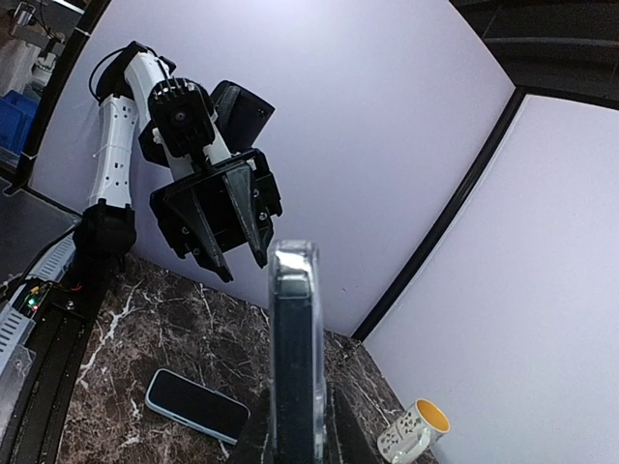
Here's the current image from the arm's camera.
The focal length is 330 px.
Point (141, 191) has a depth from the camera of 0.64 meters.
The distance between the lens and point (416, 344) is 0.82 meters.
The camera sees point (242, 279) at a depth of 0.79 meters.
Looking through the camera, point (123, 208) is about 0.45 meters away.
